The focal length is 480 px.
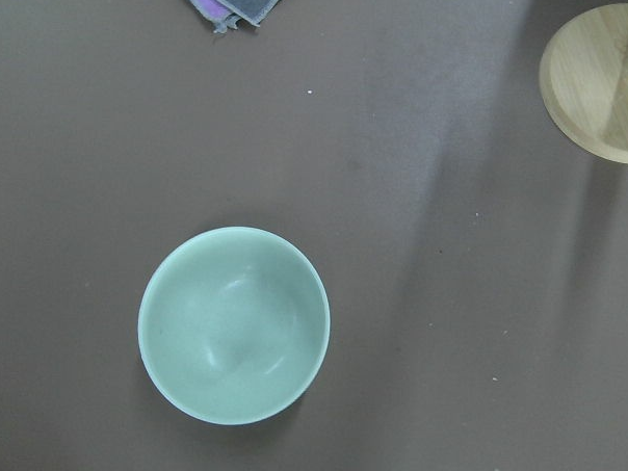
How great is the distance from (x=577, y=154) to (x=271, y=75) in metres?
0.27

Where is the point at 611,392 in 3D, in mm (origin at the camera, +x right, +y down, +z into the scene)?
(224, 118, 361)

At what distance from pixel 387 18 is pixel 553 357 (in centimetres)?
32.7

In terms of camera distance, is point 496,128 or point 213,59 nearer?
point 496,128

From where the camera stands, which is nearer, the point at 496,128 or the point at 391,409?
the point at 391,409

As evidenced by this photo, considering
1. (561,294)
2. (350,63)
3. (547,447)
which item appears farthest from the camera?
(350,63)

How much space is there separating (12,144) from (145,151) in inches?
4.91

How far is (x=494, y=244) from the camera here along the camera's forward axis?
392mm

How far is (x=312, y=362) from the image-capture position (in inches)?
13.02

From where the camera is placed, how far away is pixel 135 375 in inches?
15.06

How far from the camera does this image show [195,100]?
1.438ft

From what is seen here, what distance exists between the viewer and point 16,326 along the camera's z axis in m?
0.40

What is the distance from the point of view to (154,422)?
373 mm

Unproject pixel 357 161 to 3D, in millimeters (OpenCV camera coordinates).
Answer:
(37, -64, 416)

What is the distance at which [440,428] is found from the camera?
36.1cm

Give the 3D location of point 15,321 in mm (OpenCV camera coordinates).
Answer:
(-249, 72, 398)

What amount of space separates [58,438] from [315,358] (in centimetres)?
21.8

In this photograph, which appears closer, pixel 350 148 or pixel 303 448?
pixel 303 448

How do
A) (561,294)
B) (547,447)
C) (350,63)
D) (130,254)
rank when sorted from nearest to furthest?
(547,447) → (561,294) → (130,254) → (350,63)

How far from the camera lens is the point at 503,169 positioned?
407 mm

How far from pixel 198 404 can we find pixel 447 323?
197mm

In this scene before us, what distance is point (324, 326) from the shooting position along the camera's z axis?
33.1 cm

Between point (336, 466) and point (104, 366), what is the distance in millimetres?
199
